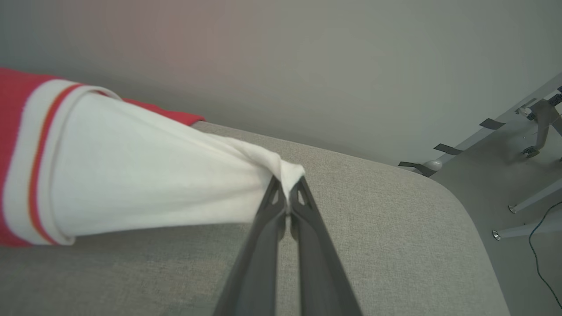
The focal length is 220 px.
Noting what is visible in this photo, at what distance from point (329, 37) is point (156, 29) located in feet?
0.916

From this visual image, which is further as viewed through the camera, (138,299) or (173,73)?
(173,73)

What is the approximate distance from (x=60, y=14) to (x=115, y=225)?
0.460 m

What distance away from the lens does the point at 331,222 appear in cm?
21.4

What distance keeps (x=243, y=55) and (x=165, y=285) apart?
13.30 inches

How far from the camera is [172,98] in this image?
45.3cm

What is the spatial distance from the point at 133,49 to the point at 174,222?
406 millimetres

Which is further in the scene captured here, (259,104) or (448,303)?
(259,104)

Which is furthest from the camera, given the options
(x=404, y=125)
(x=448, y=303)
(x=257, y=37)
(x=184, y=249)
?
(x=404, y=125)

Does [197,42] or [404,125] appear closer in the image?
[197,42]

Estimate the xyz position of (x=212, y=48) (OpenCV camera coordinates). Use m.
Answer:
(-0.115, -0.185, 0.357)

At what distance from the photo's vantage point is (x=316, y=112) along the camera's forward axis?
43.8 cm

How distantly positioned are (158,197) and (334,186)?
0.185 m

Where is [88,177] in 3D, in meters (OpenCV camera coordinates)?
(-0.097, 0.010, 0.105)

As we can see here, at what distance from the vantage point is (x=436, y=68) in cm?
33.3

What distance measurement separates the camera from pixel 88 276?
140 millimetres

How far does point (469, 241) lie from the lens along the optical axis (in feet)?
0.850

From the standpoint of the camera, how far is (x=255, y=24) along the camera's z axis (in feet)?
1.045

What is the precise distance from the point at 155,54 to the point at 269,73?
0.684ft

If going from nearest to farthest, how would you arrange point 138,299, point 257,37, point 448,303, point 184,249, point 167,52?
point 138,299 < point 184,249 < point 448,303 < point 257,37 < point 167,52

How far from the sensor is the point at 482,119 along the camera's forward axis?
39.5 cm

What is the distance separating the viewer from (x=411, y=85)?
14.28 inches

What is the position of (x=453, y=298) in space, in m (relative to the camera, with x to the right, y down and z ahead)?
(0.171, 0.139, 0.204)
